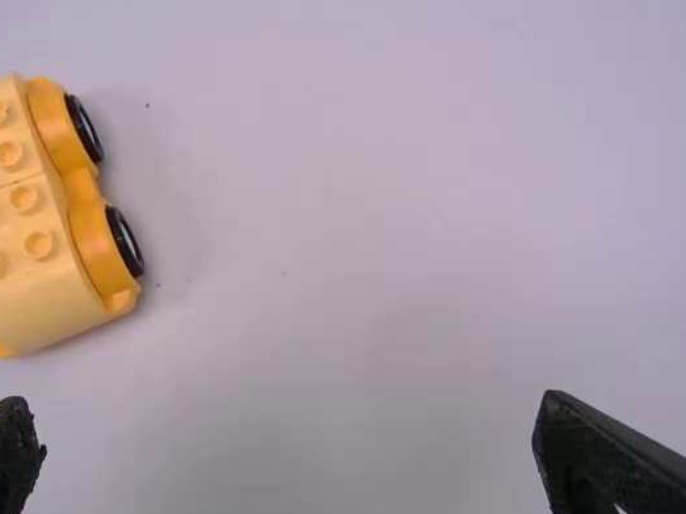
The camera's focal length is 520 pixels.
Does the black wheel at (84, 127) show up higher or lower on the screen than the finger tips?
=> Higher
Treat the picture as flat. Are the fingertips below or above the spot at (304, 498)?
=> Above
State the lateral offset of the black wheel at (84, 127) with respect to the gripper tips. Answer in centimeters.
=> 7.2 centimetres left
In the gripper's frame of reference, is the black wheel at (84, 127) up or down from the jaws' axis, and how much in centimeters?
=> 2.7 centimetres up
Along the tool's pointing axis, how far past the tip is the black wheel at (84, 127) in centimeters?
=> About 11.1 centimetres
